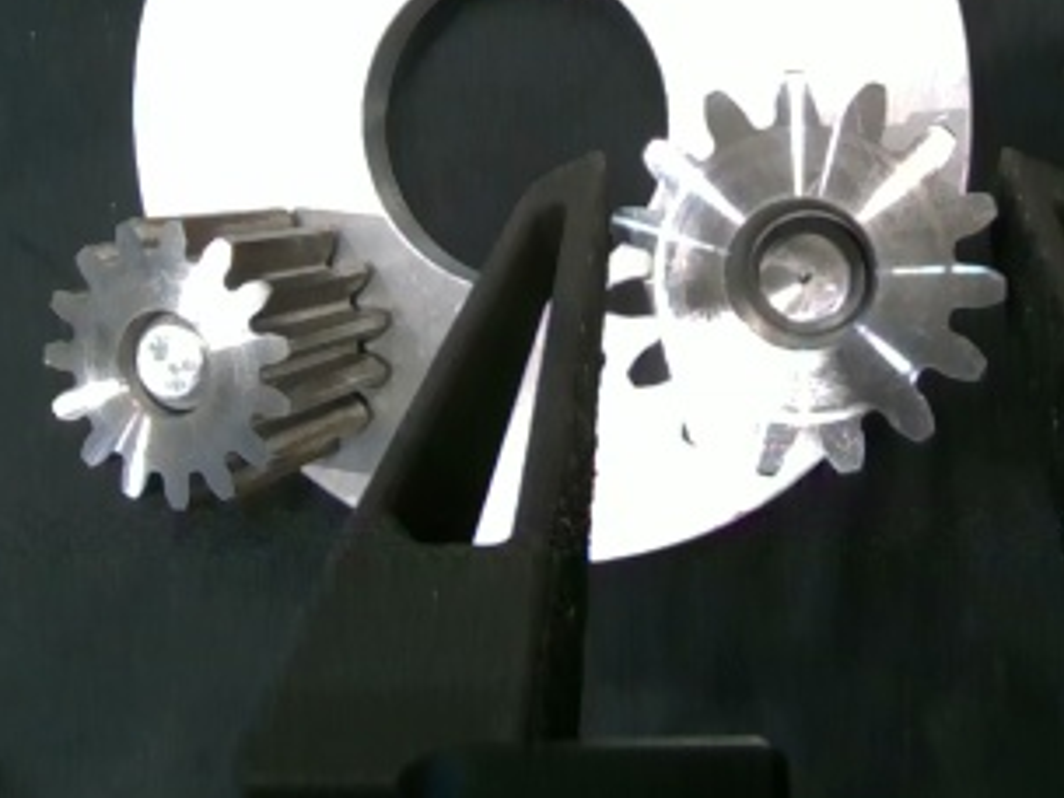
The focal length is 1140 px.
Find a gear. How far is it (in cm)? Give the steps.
Position in the image: (218, 365)
Opposite edges: (69, 372), (362, 350)
Size in the image = √((362 − 69)² + (372 − 350)²) = 294 px
Real size ≈ 4.1 cm
Distance from the camera = focal length × real size ÷ size in the image = 1140 × 4.1 ÷ 294 = 15.9 cm
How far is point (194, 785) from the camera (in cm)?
20.8
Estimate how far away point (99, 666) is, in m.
0.212
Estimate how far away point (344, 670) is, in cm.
6.9
